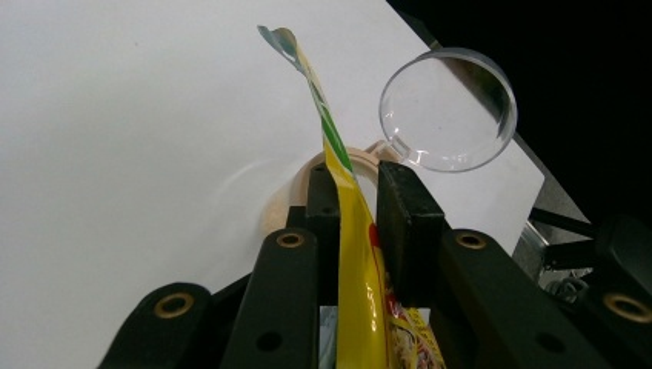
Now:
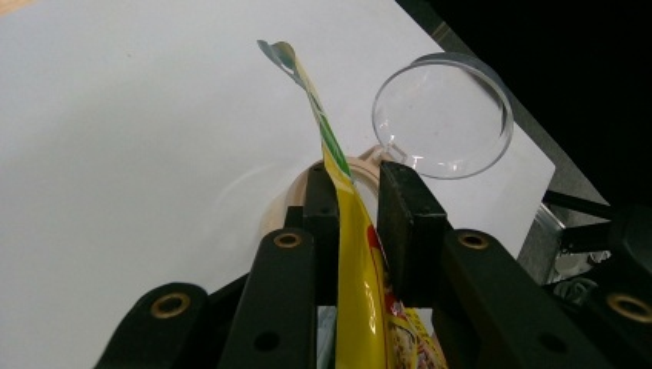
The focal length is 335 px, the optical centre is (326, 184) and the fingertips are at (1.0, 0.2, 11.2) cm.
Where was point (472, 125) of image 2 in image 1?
[476, 119]
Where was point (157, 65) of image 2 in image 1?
[163, 55]
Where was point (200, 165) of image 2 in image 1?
[201, 157]
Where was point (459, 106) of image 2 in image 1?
[463, 101]
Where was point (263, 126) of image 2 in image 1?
[265, 121]
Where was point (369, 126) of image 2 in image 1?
[375, 118]
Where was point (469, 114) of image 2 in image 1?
[473, 109]
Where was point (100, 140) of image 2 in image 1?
[102, 127]
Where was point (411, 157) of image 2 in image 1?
[415, 151]
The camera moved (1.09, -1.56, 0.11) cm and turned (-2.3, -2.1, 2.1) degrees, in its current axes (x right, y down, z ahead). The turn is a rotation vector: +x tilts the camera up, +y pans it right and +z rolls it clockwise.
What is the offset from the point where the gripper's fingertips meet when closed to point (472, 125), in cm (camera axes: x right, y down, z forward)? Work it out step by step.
Match in image 1: (476, 119)
Lens distortion: small
Without the rotation = (476, 119) rotated by (2.3, 2.1, -2.1) degrees = (490, 98)
Disparity in y = 98 - 125 = -27 px
Pixels from centre = 98 - 184 = -86 px
Depth = (focal length × move down - pixels from centre × move ahead) / disparity = (335 × (-1.56) - (-86) × 0.11) / (-27) = (-522.6 - (-9.46)) / (-27) = -513.14 / (-27) = 19.0 cm
Right of the camera = (x - centre x) × depth / focal length = (472 - 326) × 19.0 / 335 = 8.3 cm
Down from the camera = (y - centre y) × depth / focal length = (125 - 184) × 19.0 / 335 = -3.3 cm
Offset = (right, down, depth) - fingertips = (8.3, -3.3, 19.0) - (1.0, 0.2, 11.2) = (7.3, -3.5, 7.8) cm
Is that point where the fingertips would close? no
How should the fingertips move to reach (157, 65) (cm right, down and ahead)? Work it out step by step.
Match in image 1: (163, 55)
Lens distortion: small
Without the rotation = (163, 55) rotated by (2.3, 2.1, -2.1) degrees = (171, 48)
Disparity in y = 48 - 65 = -17 px
Pixels from centre = 48 - 184 = -136 px
Depth = (focal length × move down - pixels from centre × move ahead) / disparity = (335 × (-1.56) - (-136) × 0.11) / (-17) = (-522.6 - (-14.96)) / (-17) = -507.64 / (-17) = 29.9 cm
Right of the camera ≈ -15.2 cm
Down from the camera ≈ -10.8 cm
Offset = (right, down, depth) - fingertips = (-15.2, -10.8, 29.9) - (1.0, 0.2, 11.2) = (-16.2, -11.0, 18.7) cm
Is that point where the fingertips would close? no
